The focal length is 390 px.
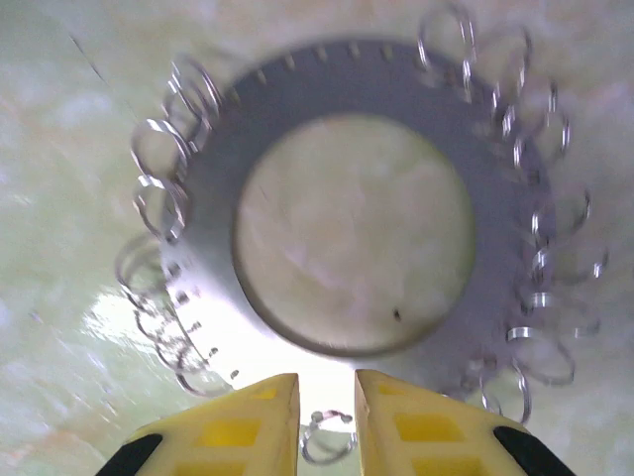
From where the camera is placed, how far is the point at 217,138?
142mm

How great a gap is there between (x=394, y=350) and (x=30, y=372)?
0.148m

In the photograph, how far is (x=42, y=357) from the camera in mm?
156

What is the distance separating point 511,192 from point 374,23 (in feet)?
0.249

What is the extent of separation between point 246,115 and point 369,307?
0.083 metres

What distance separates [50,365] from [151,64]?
4.97 inches

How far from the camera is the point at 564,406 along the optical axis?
0.459 feet

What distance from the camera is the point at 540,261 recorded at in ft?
0.446

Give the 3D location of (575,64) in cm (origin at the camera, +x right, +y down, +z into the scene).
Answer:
(8.6, -5.9, 12.9)

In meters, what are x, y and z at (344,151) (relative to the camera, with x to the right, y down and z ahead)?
(0.009, -0.031, 0.138)

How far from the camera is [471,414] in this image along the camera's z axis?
68mm

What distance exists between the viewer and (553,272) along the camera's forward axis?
136 millimetres

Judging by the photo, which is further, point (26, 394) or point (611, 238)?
point (26, 394)

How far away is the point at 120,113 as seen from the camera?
14.4cm

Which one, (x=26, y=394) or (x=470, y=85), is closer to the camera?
(x=470, y=85)

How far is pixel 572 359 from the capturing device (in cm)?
13.8

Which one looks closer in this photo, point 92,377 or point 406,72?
point 406,72

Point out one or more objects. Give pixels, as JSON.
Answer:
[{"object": "keyring", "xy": [181, 204]}]
